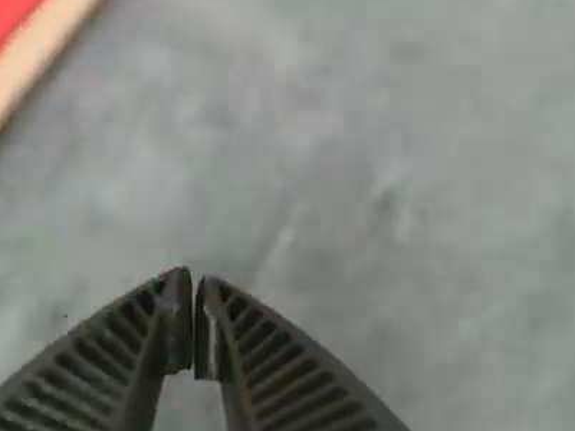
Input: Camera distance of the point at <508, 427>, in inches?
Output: 7.5 in
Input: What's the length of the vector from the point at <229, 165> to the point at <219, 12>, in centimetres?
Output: 5.3 cm
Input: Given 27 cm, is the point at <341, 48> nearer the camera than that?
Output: Yes
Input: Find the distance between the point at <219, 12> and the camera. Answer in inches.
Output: 7.9 in
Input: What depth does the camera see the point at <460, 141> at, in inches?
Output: 8.6 in
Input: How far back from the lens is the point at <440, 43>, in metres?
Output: 0.231 m
